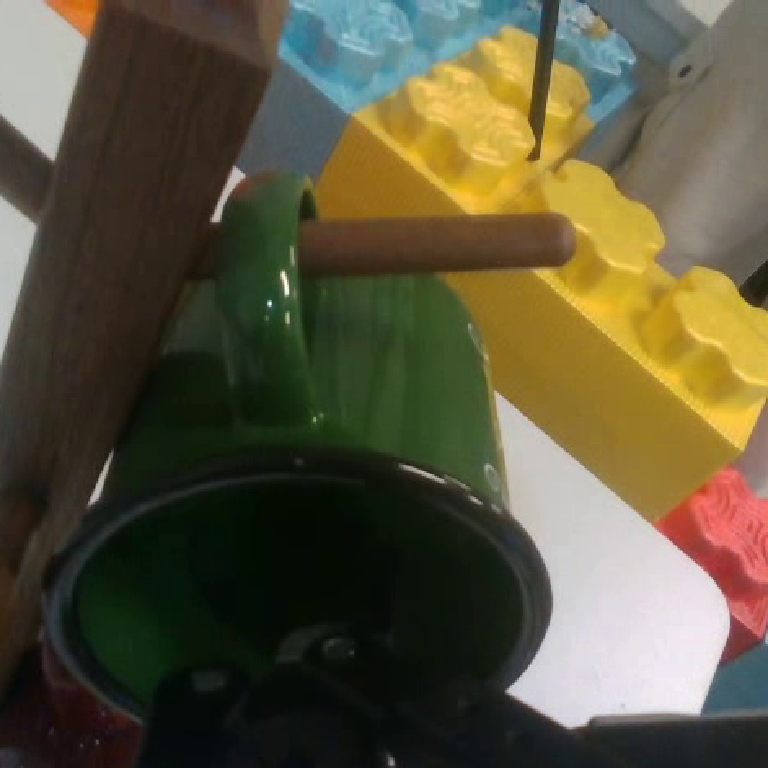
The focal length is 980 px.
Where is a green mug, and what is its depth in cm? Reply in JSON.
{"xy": [305, 473], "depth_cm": 15.8}
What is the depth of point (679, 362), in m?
0.835
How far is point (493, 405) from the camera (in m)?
0.208
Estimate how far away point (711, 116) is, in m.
0.882
